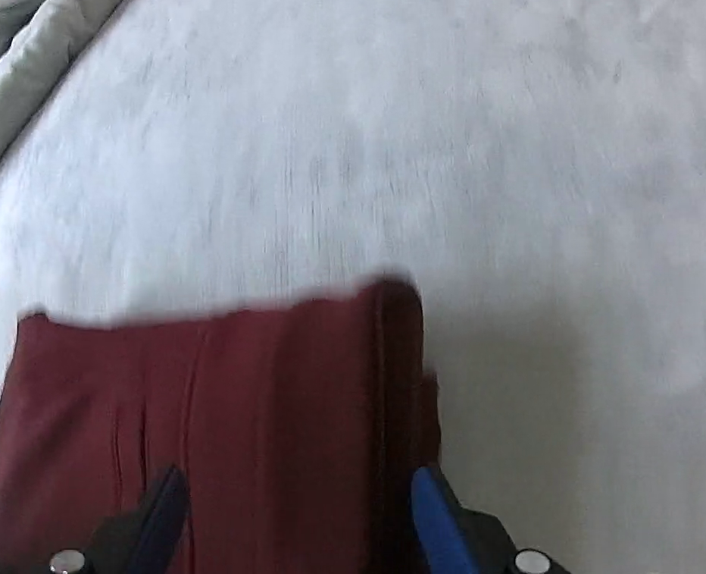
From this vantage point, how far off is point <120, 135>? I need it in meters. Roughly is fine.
0.44 m.
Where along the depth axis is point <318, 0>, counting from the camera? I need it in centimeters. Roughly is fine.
38 cm.
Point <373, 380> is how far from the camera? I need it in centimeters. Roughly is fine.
15 cm.
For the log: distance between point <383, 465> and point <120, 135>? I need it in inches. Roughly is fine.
18 in.
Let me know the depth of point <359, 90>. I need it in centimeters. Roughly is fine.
29 cm.
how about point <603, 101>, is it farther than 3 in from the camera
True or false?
True.
